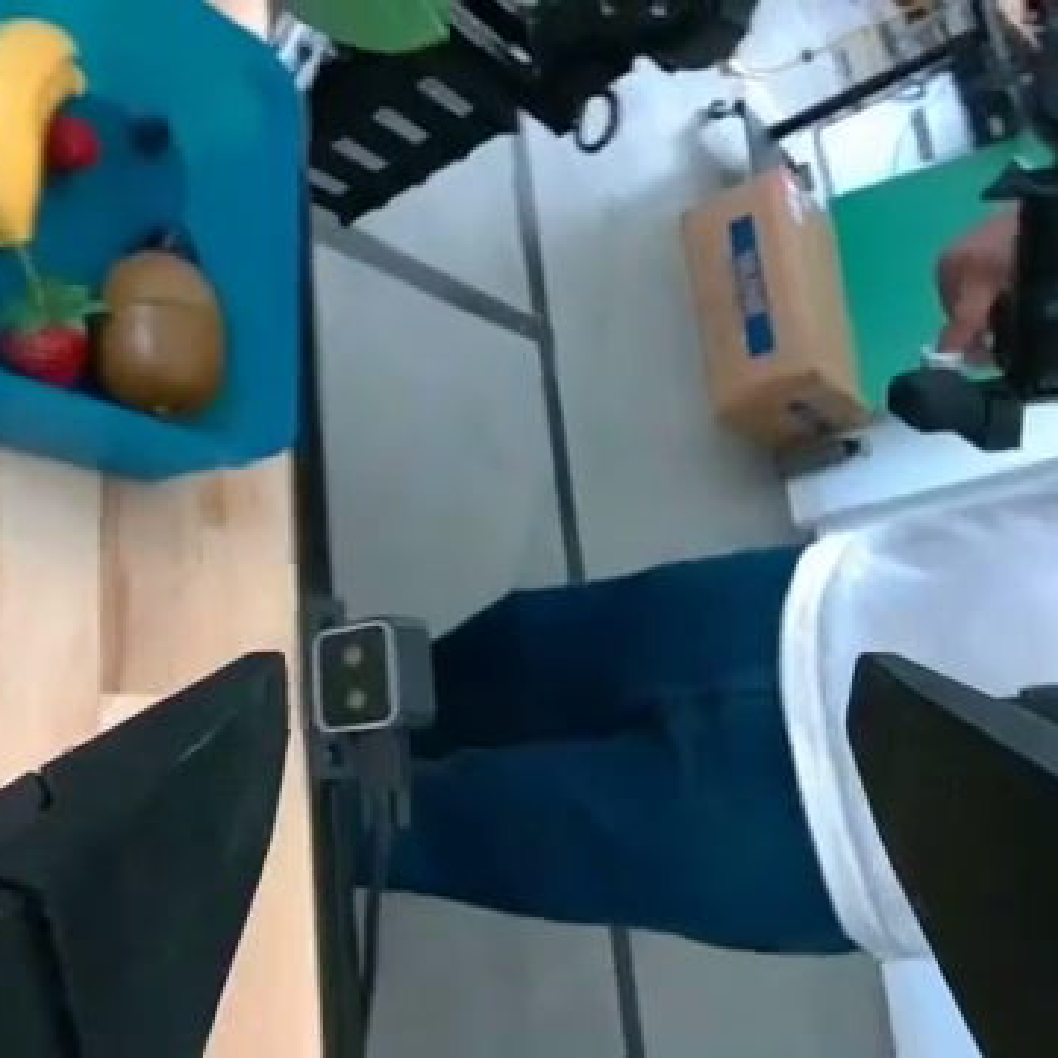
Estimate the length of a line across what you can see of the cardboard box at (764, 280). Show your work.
True size ≈ 86.4 cm
Opposite edges: (746, 187), (797, 440)
Apparent size = √((797 − 746)² + (440 − 187)²) = 258 px
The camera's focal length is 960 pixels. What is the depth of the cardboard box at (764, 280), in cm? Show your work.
Depth = focal length × true size ÷ apparent size = 960 × 86.4 ÷ 258 = 321.5 cm
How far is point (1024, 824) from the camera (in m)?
0.078
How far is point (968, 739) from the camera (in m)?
0.086
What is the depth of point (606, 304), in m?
2.715
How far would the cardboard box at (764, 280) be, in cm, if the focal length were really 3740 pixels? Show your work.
Depth = focal length × true size ÷ apparent size = 3740 × 86.4 ÷ 258 = 1252.5 cm
